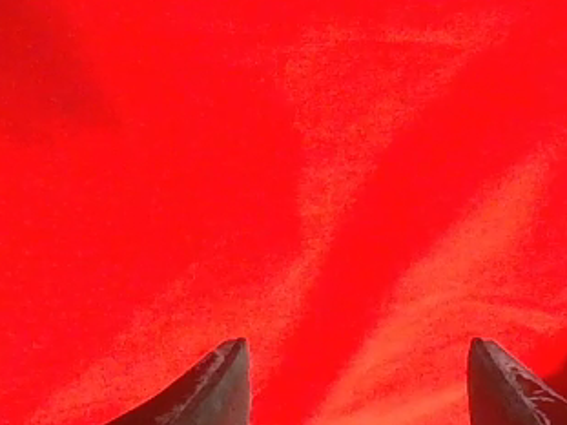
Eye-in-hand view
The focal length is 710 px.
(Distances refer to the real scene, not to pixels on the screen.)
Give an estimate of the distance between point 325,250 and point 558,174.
8cm
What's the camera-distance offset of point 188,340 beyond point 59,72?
4cm
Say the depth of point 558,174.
20cm
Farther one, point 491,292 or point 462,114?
Point 491,292
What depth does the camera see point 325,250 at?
19cm
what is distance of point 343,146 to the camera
17cm
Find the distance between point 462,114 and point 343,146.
3cm
